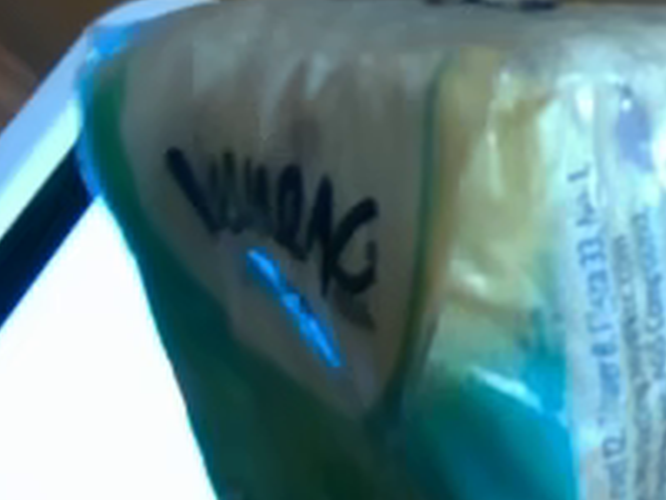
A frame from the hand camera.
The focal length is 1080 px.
### Is it the case that point column 567, row 348 is closer to the camera than point column 54, row 55?
Yes.

### Please determine how far apart point column 337, row 351 and point column 241, row 495 are.
In the real scene, point column 337, row 351 and point column 241, row 495 are separated by 2.3 centimetres, point to point.

### Does point column 148, row 75 fall at a range of less than 12 centimetres from the camera?
Yes.

### What's the range from the camera to point column 204, row 155?
From where the picture was taken, point column 204, row 155 is about 7.4 centimetres away.

### What is the true 3D distance from point column 148, row 75 to point column 54, row 55?
The vector from point column 148, row 75 to point column 54, row 55 has a length of 20.5 centimetres.

### how far away is point column 241, row 495 from the camera in this shot
Point column 241, row 495 lies at roughly 8.7 centimetres from the camera.

### Please report the distance between the lens and point column 337, row 351.
From the viewpoint of this photo, point column 337, row 351 is 7.0 centimetres away.

